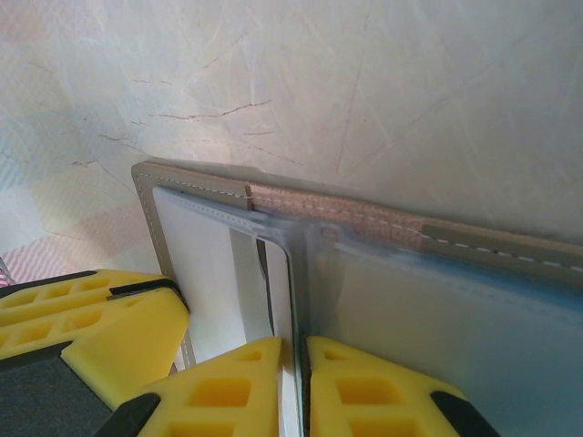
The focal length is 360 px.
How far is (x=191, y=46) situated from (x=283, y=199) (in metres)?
0.043

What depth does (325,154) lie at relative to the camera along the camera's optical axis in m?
0.075

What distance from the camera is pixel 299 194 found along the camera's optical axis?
0.271ft

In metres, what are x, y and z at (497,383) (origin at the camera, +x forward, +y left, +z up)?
(0.064, -0.038, -0.029)

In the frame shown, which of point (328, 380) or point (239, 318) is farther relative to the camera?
point (239, 318)

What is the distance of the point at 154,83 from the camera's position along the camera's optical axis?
101 millimetres

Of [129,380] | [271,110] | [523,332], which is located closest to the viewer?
[523,332]

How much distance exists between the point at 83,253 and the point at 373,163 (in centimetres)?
20.5

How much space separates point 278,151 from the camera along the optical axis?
0.083 m

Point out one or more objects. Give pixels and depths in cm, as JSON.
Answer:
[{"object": "credit card", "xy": [214, 273], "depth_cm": 11.2}]

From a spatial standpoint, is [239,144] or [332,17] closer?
[332,17]

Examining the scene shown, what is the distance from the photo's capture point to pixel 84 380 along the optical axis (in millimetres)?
95

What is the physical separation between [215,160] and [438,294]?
65mm

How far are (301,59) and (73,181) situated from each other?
15.1cm

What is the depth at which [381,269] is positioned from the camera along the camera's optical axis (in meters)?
0.072

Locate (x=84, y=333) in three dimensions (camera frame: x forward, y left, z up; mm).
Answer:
(100, 57, -32)

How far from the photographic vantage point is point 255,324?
10.7 cm

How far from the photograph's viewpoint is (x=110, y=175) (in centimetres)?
14.4
